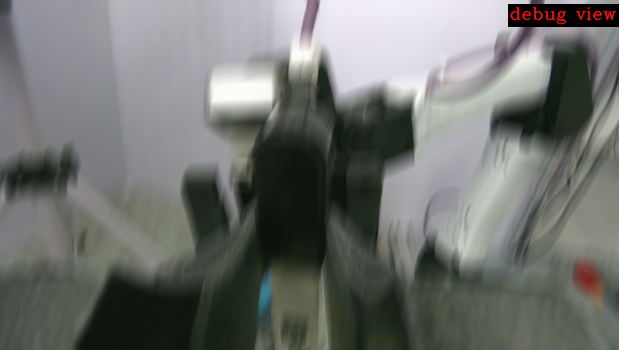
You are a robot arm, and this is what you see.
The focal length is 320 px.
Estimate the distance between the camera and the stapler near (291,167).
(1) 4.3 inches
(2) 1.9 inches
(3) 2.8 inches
(1)
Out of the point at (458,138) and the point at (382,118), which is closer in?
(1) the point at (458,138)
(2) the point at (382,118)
(2)
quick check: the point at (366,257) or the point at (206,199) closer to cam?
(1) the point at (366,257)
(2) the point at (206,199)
(1)
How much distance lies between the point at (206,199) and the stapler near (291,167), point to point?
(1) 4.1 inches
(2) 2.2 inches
(1)
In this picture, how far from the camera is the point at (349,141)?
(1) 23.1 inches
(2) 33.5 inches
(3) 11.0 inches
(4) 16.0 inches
(3)
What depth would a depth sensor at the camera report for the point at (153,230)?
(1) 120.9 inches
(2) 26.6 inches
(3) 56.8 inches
(2)
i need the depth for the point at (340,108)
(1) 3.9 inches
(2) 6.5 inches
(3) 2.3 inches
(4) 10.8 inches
(4)
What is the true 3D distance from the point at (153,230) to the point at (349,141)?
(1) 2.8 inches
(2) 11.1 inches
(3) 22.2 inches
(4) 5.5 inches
(3)
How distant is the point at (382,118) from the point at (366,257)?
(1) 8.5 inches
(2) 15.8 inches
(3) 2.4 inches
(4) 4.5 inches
(1)
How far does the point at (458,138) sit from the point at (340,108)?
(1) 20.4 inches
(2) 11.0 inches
(1)
